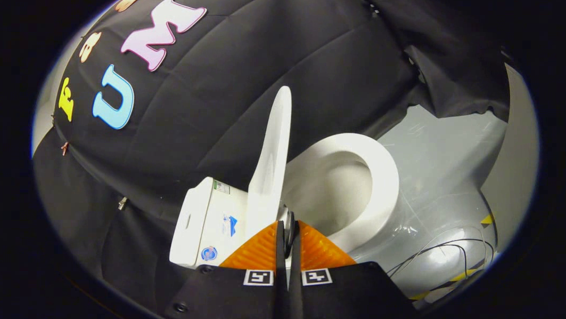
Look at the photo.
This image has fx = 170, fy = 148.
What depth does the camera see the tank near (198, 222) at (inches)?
It's 17.2 in away.
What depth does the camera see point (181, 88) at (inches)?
It's 22.4 in away.
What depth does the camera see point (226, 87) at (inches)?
It's 24.4 in away.
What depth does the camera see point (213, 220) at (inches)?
It's 18.8 in away.
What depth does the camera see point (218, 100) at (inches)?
It's 25.7 in away.
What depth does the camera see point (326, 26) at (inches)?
It's 19.0 in away.
